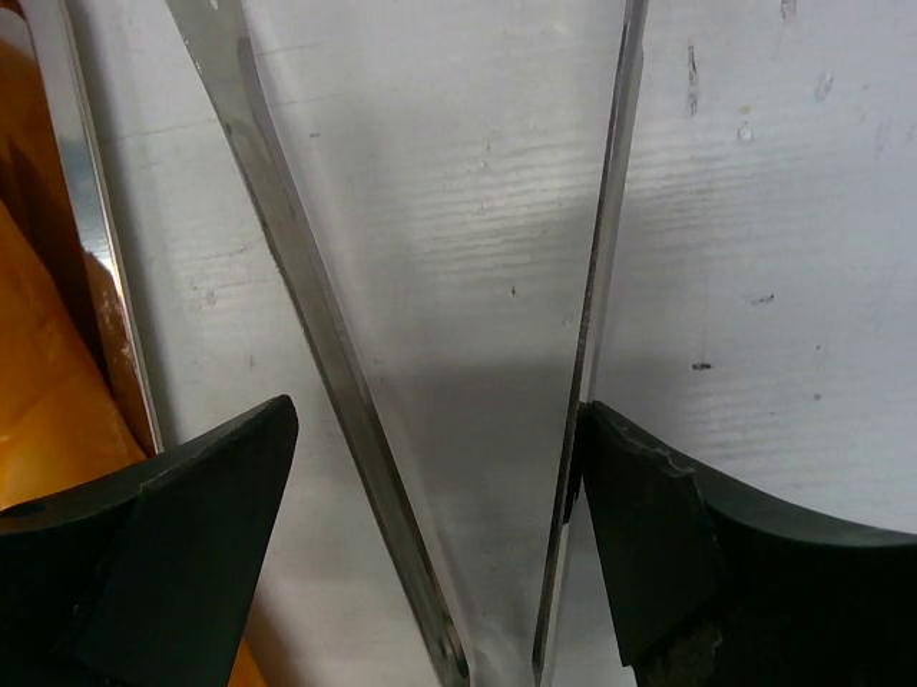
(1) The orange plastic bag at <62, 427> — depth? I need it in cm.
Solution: Approx. 14.9 cm
